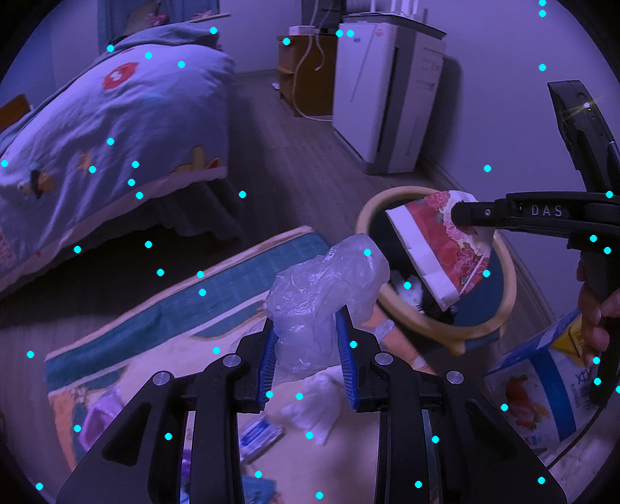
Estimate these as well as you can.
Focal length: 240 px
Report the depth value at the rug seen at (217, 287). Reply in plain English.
The rug seen at (217, 287) lies at roughly 27 centimetres from the camera.

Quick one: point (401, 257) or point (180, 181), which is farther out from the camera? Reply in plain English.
Between point (180, 181) and point (401, 257), the object deeper in the scene is point (401, 257).

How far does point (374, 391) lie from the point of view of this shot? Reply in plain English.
The z-distance from the camera to point (374, 391) is 6 centimetres.

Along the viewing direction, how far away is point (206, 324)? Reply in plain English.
Along the camera's viewing axis, point (206, 324) is 25 centimetres out.

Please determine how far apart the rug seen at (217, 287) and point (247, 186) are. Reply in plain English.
The segment joining the rug seen at (217, 287) and point (247, 186) has a length of 58 centimetres.

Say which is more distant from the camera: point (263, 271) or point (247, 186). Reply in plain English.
Of the two, point (263, 271) and point (247, 186), the farther is point (247, 186).

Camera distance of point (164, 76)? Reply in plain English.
The estimated depth of point (164, 76) from the camera is 23 centimetres.

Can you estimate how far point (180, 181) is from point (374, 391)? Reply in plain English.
The straight-line distance between point (374, 391) and point (180, 181) is 37 centimetres.

